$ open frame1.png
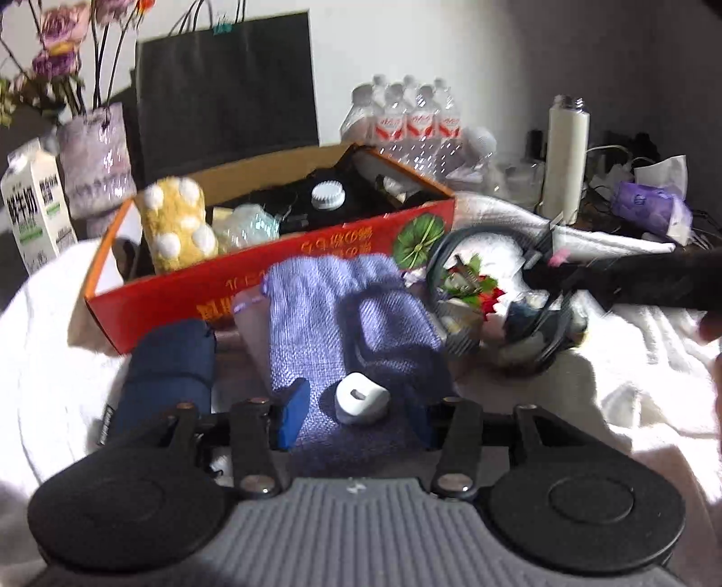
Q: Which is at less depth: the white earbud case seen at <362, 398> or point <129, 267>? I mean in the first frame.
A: the white earbud case seen at <362, 398>
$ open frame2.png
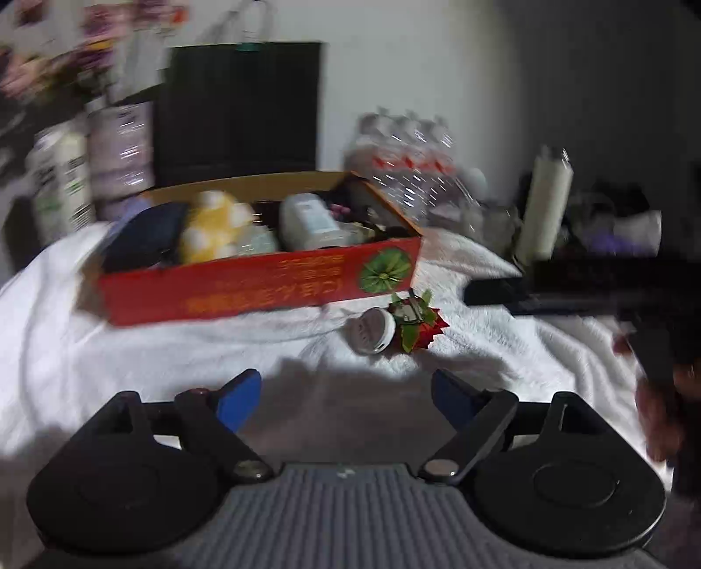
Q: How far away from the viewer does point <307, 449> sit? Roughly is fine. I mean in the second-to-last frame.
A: 14 cm
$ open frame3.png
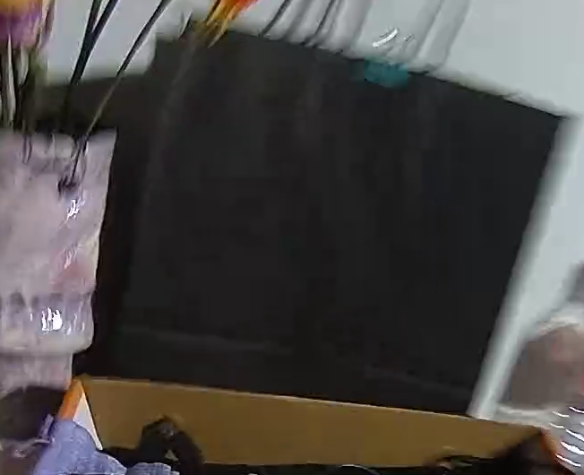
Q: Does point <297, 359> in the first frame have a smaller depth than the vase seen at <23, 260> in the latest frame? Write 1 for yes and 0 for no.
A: 1
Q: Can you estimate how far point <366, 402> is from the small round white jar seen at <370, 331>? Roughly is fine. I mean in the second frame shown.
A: 7 cm
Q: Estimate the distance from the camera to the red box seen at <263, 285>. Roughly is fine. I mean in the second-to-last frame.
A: 29 cm
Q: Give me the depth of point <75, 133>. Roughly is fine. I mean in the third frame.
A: 40 cm
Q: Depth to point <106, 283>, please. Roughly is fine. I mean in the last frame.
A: 45 cm
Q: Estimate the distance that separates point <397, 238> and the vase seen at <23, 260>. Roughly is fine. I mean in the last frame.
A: 24 cm
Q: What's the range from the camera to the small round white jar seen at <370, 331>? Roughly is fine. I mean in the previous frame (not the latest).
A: 27 cm
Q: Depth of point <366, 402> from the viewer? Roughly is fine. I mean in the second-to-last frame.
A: 22 cm
